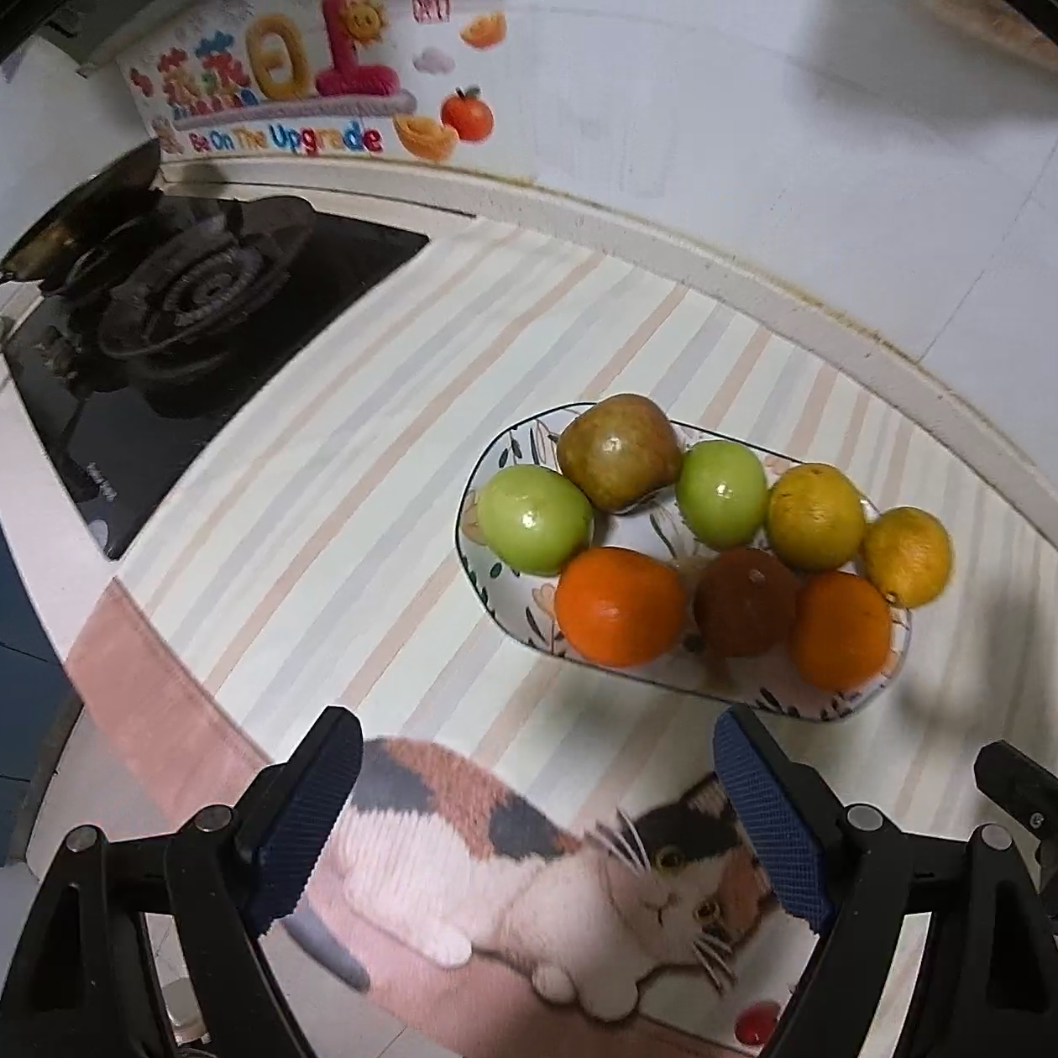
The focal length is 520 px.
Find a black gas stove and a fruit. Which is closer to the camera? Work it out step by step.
Black gas stove: at (184, 311), depth ~ 37.2 cm
Fruit: at (617, 599), depth ~ 22.6 cm
Depths: 22.6 < 37.2
Answer: fruit
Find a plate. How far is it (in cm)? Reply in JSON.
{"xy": [520, 603], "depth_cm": 27.4}
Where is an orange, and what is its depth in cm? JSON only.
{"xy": [841, 630], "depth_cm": 22.5}
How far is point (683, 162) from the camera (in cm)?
29.1
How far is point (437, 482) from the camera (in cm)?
31.9
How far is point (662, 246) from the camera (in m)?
0.364
